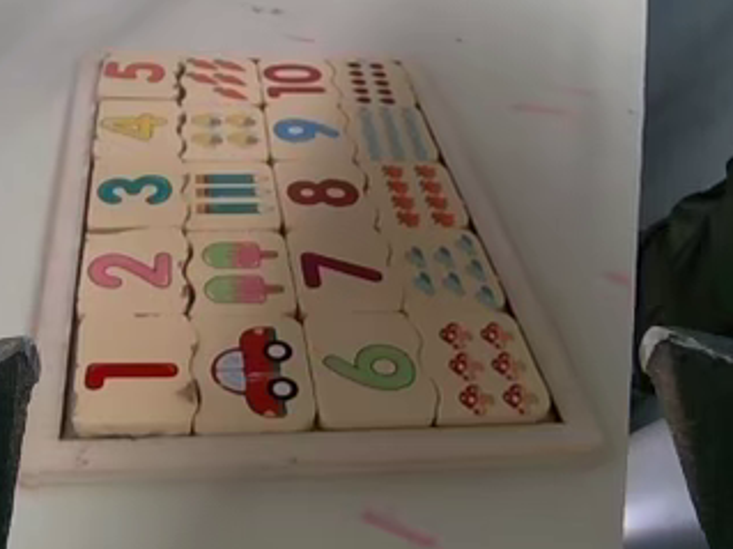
Tell me how far it is between point (178, 387) and point (348, 366).
(1) 4.0 cm (2) 14.6 cm (3) 7.7 cm (4) 2.1 cm
(1) 4.0 cm
Tell me how far it is between point (460, 288) and point (398, 109).
(1) 2.9 cm (2) 9.8 cm (3) 5.3 cm (4) 18.0 cm
(2) 9.8 cm
Tell me how far it is between point (534, 538) and point (619, 334).
(1) 14.7 cm (2) 7.6 cm
(2) 7.6 cm
Tell me the distance from the camera to point (534, 538).
(1) 36.7 cm (2) 19.0 cm
(2) 19.0 cm
Can you tell how far point (398, 109) is from the camera?
(1) 6.9 cm (2) 69.2 cm (3) 32.0 cm (4) 14.8 cm
(3) 32.0 cm
